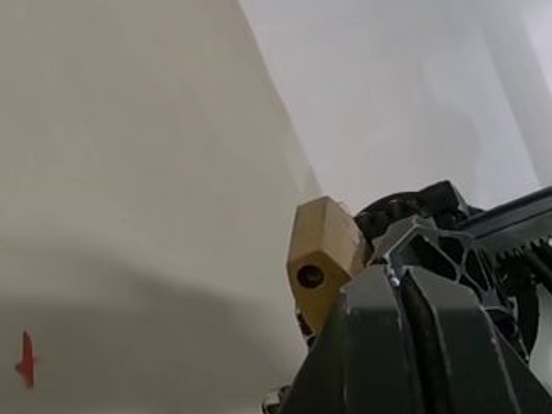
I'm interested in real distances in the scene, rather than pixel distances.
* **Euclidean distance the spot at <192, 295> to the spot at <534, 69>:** 72.3cm
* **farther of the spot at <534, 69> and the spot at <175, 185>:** The spot at <534, 69>
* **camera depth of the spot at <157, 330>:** 26.9cm
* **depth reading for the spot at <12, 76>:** 24.2cm
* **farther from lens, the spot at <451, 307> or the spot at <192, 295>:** The spot at <192, 295>
